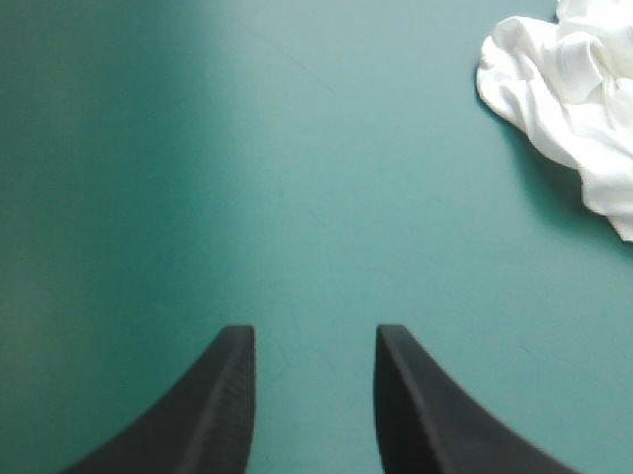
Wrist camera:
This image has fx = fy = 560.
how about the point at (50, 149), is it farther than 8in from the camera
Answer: yes
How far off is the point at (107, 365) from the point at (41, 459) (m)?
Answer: 0.053
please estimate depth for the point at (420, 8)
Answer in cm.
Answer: 55.6
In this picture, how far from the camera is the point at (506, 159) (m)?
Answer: 0.428
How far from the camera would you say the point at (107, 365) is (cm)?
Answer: 30.8
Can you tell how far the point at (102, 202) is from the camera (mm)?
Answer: 377
